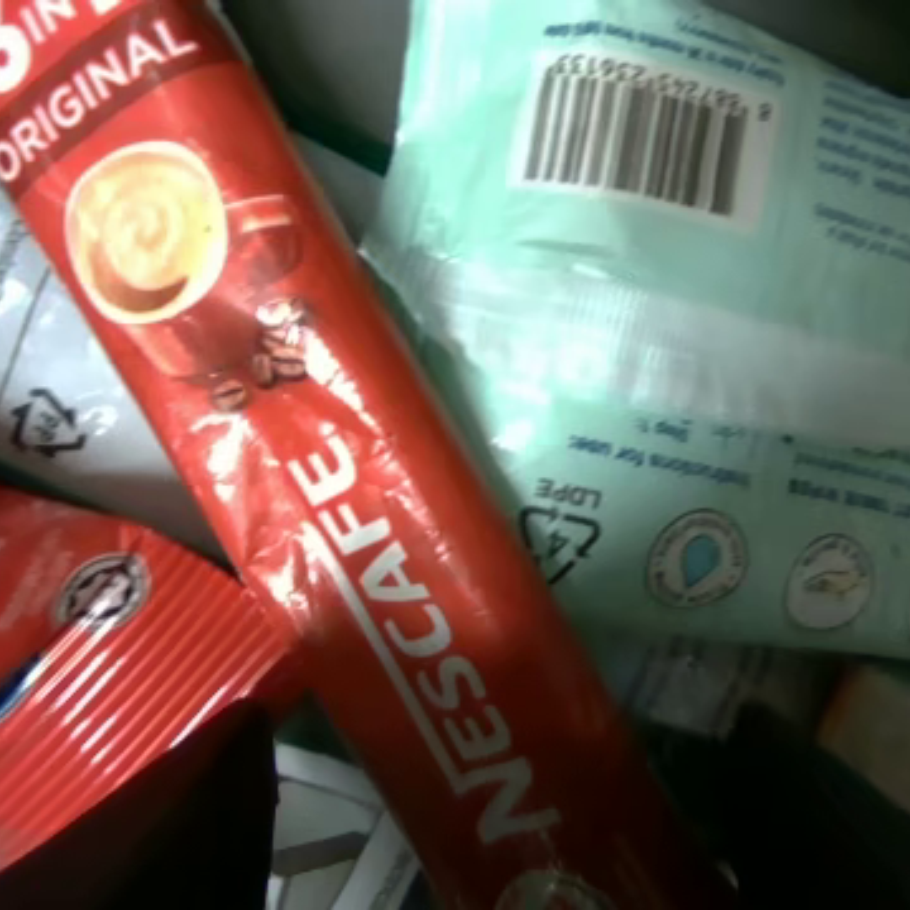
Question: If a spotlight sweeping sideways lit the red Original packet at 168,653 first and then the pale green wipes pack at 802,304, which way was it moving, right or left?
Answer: right

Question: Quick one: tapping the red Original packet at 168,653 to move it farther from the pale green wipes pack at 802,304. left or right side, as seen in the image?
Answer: right

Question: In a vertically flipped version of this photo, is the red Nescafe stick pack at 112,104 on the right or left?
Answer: left

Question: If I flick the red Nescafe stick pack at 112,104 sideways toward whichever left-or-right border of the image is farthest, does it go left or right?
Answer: right

